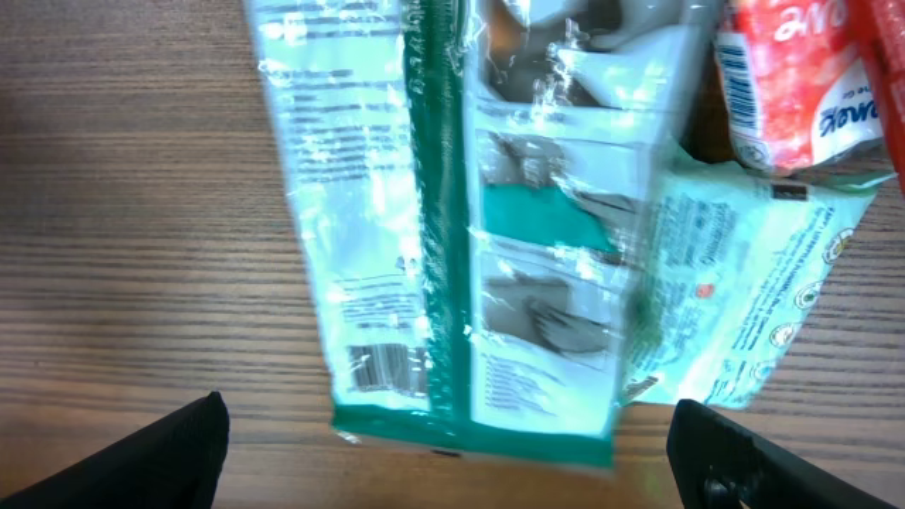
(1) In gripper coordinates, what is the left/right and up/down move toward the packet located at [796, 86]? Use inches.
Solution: 3.8 inches right, 2.4 inches up
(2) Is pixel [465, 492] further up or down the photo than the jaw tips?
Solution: Down
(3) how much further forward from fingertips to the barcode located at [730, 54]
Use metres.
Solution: 0.067 metres
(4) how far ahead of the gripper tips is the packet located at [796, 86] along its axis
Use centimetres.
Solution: 6.3 centimetres
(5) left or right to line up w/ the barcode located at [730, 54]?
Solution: Right
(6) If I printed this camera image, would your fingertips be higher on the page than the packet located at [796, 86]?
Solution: No
